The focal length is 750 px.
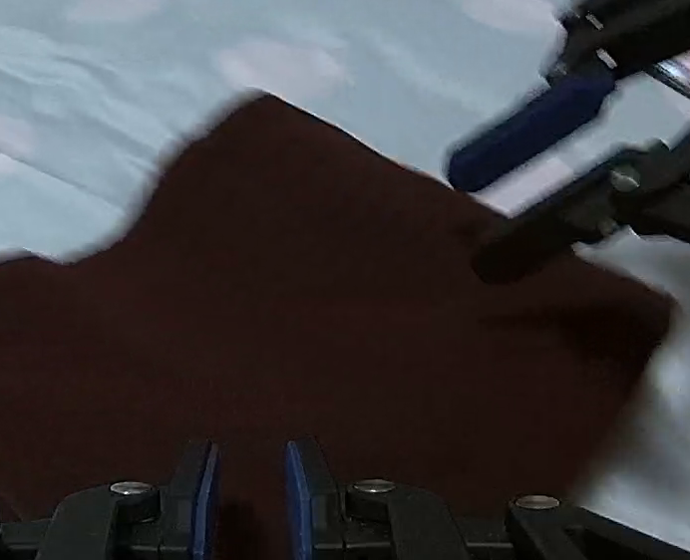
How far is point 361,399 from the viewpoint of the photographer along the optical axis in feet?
0.71

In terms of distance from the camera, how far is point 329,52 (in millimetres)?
427

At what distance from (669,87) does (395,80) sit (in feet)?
0.58

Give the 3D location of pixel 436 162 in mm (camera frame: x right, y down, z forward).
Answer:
(45, -57, 361)

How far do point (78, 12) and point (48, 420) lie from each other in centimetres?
34.5

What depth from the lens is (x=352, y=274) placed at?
0.865 feet

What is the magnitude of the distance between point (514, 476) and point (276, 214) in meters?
0.14

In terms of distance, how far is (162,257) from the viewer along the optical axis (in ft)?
0.92

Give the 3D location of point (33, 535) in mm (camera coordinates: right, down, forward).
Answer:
(-41, 35, 90)

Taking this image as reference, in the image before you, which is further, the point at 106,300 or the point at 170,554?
the point at 106,300

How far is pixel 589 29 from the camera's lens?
0.768 feet

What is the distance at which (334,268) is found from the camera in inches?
10.58

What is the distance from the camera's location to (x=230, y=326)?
0.26 metres

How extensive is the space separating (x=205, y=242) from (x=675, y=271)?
0.687 feet

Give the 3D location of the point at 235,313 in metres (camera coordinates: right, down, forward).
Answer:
(-0.038, 0.012, 0.260)

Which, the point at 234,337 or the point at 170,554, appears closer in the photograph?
the point at 170,554

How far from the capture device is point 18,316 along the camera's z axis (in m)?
0.24

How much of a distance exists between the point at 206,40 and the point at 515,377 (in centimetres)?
30.6

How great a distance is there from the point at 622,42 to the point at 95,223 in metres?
0.23

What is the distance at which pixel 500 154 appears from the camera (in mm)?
242
